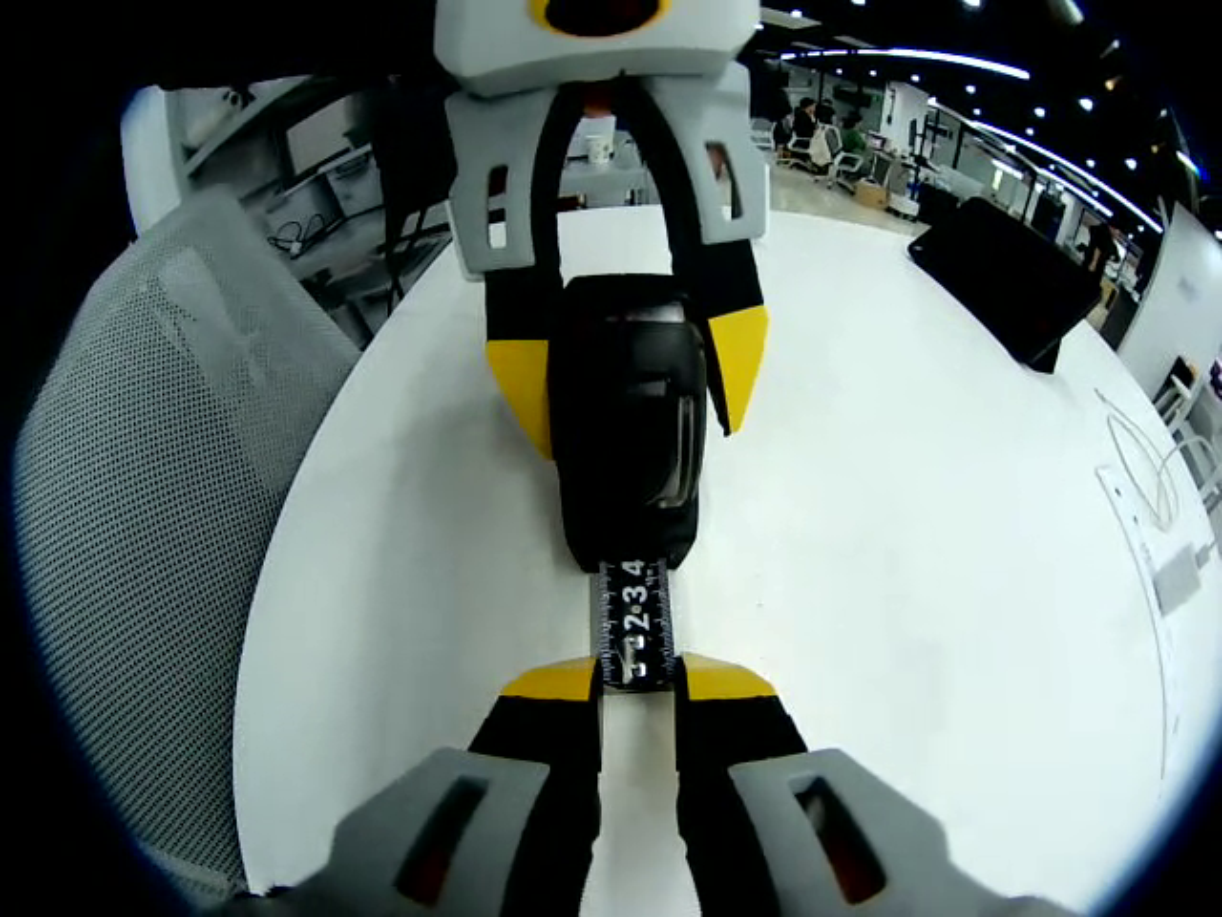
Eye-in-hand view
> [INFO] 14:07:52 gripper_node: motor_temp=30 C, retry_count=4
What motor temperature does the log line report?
The log line reports a motor temperature of 30 C.
> Estimate how far from the lens the numbered blade at <634, 616> is.
It's roughly 12.4 centimetres from the lens.
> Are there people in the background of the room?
Yes, near the upper right.
> What's the minimum gripper opening that fits around the numbered blade at <634, 616>?
2.2 centimetres, roughly.
> Could you work out the distance between the thing at <631, 430> and the numbered blade at <634, 616>?
It comes to 6.0 centimetres.
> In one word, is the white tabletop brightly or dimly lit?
Brightly
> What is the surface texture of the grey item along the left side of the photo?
A fine mesh of small holes
